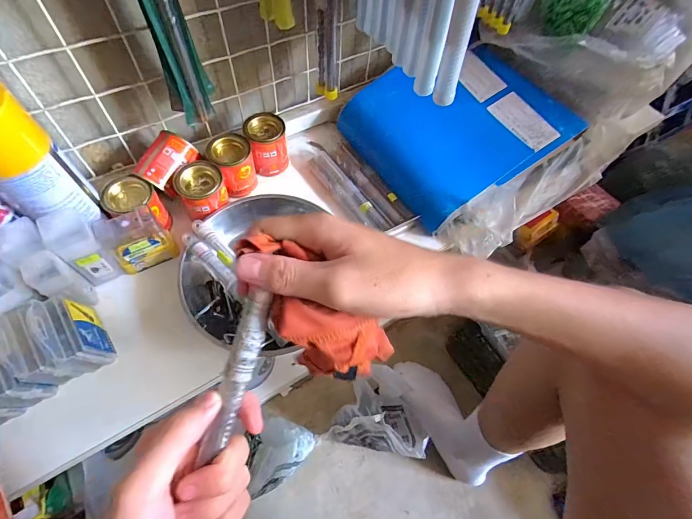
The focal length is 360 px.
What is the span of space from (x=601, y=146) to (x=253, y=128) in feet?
1.710

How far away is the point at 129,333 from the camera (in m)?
0.429

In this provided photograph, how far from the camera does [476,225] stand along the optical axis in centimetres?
47.4

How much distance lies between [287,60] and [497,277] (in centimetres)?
45.3

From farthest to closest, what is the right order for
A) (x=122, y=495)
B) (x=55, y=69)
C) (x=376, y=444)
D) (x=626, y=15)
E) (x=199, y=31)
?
(x=376, y=444), (x=626, y=15), (x=199, y=31), (x=55, y=69), (x=122, y=495)

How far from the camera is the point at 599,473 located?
1.037 feet

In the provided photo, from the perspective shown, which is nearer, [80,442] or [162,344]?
[80,442]

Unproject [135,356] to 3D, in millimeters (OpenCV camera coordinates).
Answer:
(-250, 115, 429)

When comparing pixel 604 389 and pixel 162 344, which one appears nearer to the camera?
pixel 604 389

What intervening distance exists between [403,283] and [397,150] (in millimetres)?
346

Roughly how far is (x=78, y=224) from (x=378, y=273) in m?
0.327

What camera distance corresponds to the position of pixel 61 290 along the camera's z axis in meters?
0.371

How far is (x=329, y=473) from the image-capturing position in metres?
0.663

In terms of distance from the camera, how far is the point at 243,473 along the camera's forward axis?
0.237 meters

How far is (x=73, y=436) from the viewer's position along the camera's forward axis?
0.375 metres

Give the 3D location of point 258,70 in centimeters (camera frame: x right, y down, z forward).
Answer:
(-12.1, -26.0, 49.7)

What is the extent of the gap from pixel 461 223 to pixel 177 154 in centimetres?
37.2

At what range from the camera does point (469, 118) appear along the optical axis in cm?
51.2

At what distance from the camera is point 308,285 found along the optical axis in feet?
0.672

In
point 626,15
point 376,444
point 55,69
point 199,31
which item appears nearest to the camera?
point 55,69

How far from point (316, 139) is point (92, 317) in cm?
37.7

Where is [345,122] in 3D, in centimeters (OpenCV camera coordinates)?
(0.0, -20.4, 53.9)

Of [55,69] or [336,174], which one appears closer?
[55,69]
